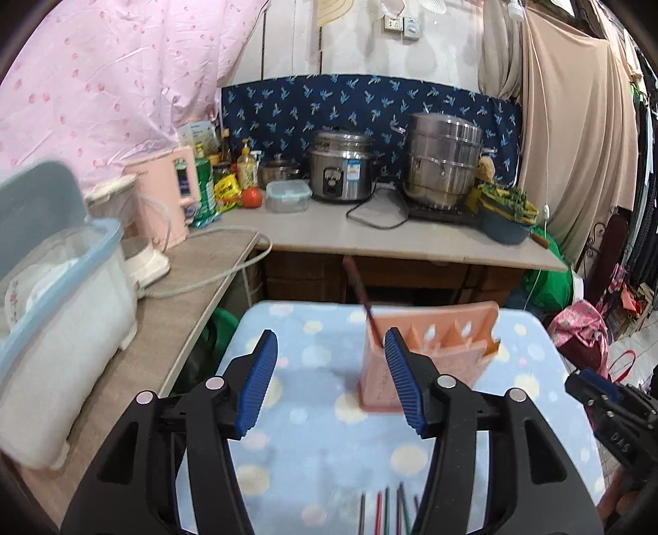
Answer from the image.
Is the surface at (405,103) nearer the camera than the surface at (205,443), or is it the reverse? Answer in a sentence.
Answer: Of the surface at (205,443) and the surface at (405,103), the one nearer the lens is the surface at (205,443).
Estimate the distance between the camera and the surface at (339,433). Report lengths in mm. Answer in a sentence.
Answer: From the viewpoint of this photo, the surface at (339,433) is 291mm away.
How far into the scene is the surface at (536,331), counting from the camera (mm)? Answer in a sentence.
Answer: Looking through the camera, the surface at (536,331) is about 426mm away.
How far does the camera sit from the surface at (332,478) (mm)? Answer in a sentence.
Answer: In this image, the depth of the surface at (332,478) is roughly 235mm.
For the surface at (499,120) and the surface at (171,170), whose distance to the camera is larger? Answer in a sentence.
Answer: Measured from the camera, the farther of the surface at (499,120) and the surface at (171,170) is the surface at (499,120).
